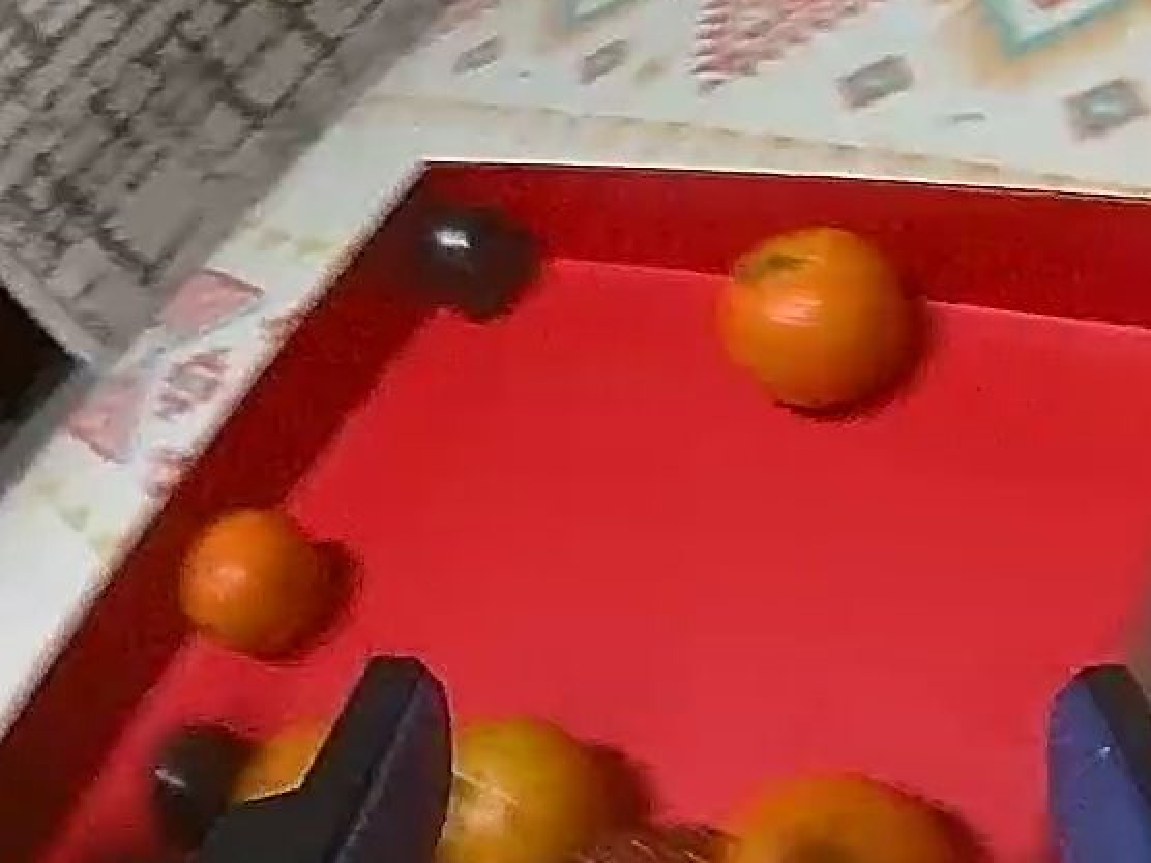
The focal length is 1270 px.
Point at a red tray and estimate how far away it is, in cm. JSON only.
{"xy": [744, 592], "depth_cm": 23.9}
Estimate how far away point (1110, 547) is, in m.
0.21
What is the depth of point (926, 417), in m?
0.25
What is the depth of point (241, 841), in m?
0.09
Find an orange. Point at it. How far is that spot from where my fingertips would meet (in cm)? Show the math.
Where the fingertips would meet: at (753, 705), depth ≈ 12.9 cm
Orange: at (814, 313), depth ≈ 24.4 cm
Ahead = object depth − fingertip depth = 24.4 − 12.9 = 11.5 cm
Right of the fingertips ≈ 1.3 cm
Down from the fingertips ≈ -4.4 cm
Distance = √(ahead² + right² + down²) = √(11.5² + 1.3² + (-4.4)²) = 12.4 cm
